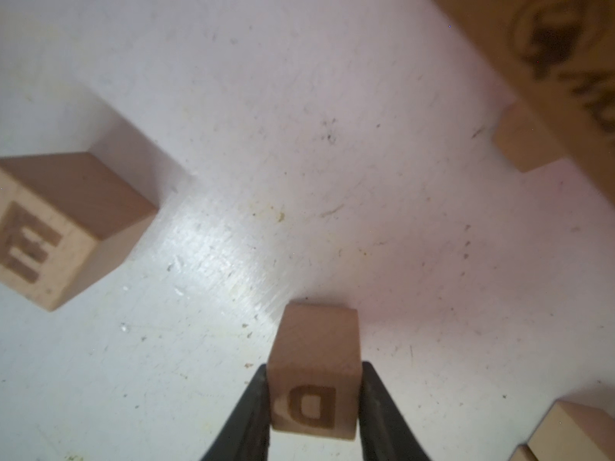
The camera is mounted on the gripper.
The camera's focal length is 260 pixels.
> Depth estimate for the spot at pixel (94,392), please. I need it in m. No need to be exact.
0.13 meters
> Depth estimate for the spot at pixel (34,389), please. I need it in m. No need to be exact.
0.13 meters
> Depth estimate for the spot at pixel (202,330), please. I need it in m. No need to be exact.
0.12 meters
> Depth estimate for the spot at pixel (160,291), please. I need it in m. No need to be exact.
0.11 meters
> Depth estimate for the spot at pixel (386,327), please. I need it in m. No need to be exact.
0.11 meters
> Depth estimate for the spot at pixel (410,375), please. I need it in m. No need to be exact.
0.12 meters
